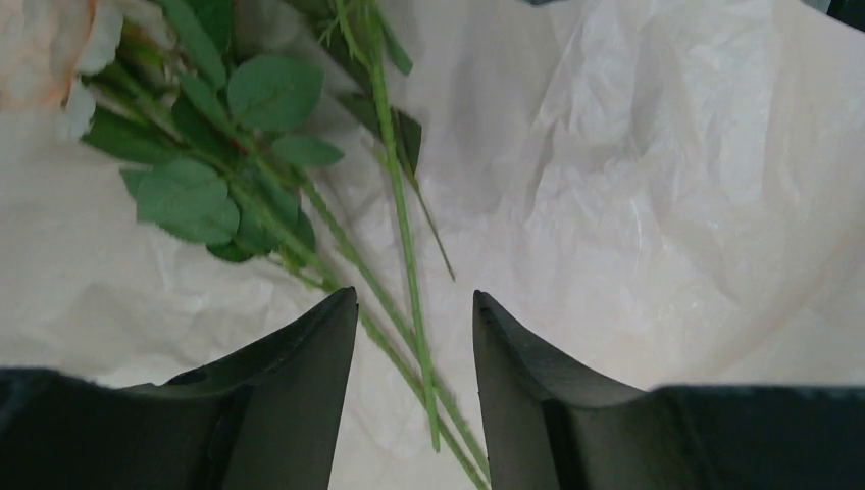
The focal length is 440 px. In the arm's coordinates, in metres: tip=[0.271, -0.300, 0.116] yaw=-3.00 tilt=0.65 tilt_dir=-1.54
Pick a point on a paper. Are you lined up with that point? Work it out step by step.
Paper: pixel (644, 155)
Where the gripper would land if lowered vertically: (406, 240)
Offset right in the image ~ 0.122 m
Offset up in the image ~ 0.047 m
Image right, in the arm's axes = (cos(yaw), sin(yaw)) = (cos(-3.00), sin(-3.00)) = (-0.990, -0.141)
Image up, in the arm's axes = (-sin(yaw), cos(yaw)) = (0.141, -0.990)
Move = offset right * image right + offset up * image up = 0.122 * (-0.990, -0.141) + 0.047 * (0.141, -0.990) = (-0.114, -0.064) m
New position = tip + move = (0.271, -0.300) + (-0.114, -0.064) = (0.157, -0.364) m
Length of the move = sqrt((-0.114)**2 + (-0.064)**2) = 0.131 m
Lined up (within 0.02 m)? 0.131 >= 0.02, so no
